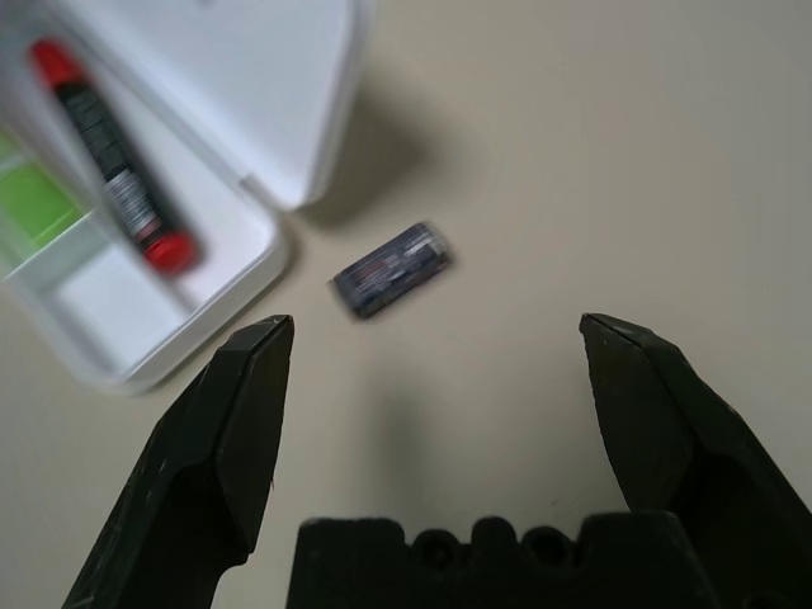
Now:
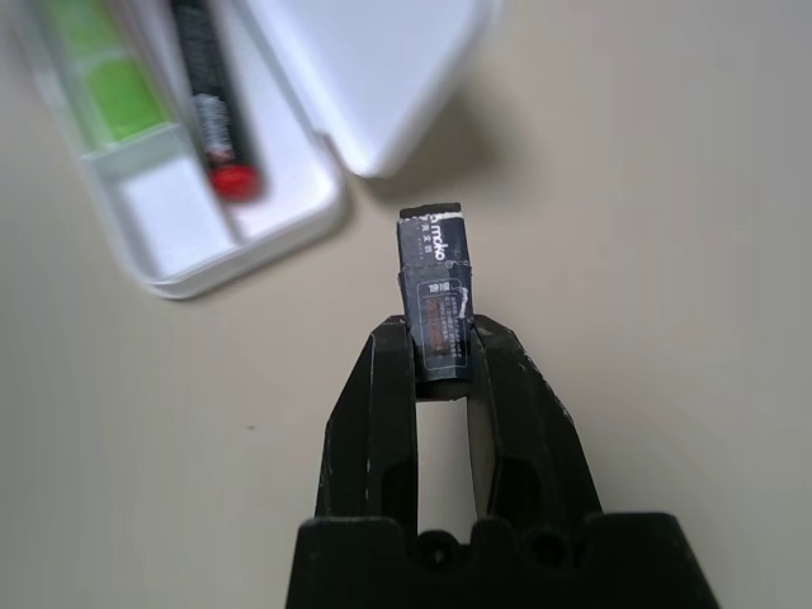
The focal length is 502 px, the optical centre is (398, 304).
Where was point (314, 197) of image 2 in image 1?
[254, 243]
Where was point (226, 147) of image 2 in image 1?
[149, 219]
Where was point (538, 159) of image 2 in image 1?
[468, 140]
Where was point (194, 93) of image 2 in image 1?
[108, 178]
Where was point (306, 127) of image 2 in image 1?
[225, 177]
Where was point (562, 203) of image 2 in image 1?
[505, 176]
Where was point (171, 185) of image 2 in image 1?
[107, 276]
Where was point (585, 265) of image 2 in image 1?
[546, 231]
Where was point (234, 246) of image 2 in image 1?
[188, 318]
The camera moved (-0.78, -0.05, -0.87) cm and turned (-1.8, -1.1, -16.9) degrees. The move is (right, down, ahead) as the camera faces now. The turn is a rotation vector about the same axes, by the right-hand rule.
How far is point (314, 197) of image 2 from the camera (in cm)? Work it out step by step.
Match in image 1: (254, 243)
Lens distortion: small
With the camera's turn undone = (254, 243) rotated by (1.8, 1.1, 16.9) degrees = (290, 190)
Disparity in x = 290 - 314 = -24 px
Pixels from centre = 290 - 398 = -108 px
Depth = (focal length * move right - pixels from centre * move ahead) / disparity = (502 * (-0.78) - (-108) * (-0.87)) / (-24) = (-391.56 - 93.96) / (-24) = -485.52 / (-24) = 20.2 cm
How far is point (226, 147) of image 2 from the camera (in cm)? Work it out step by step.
Match in image 1: (149, 219)
Lens distortion: small
With the camera's turn undone = (149, 219) rotated by (1.8, 1.1, 16.9) degrees = (196, 136)
Disparity in x = 196 - 226 = -30 px
Pixels from centre = 196 - 398 = -202 px
Depth = (focal length * move right - pixels from centre * move ahead) / disparity = (502 * (-0.78) - (-202) * (-0.87)) / (-30) = (-391.56 - 175.74) / (-30) = -567.3 / (-30) = 18.9 cm
